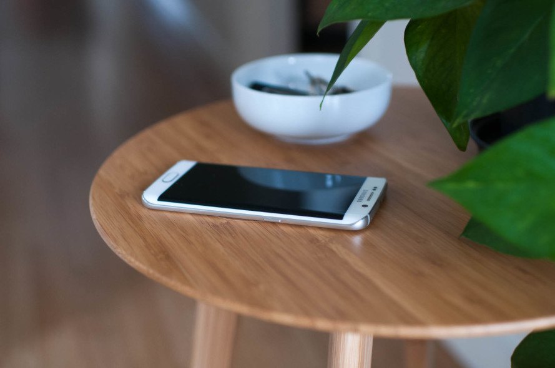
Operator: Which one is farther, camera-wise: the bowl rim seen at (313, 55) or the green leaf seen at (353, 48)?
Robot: The bowl rim
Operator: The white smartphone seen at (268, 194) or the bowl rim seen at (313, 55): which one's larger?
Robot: The white smartphone
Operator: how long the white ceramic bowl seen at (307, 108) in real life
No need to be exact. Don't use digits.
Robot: One hundred fourteen millimetres
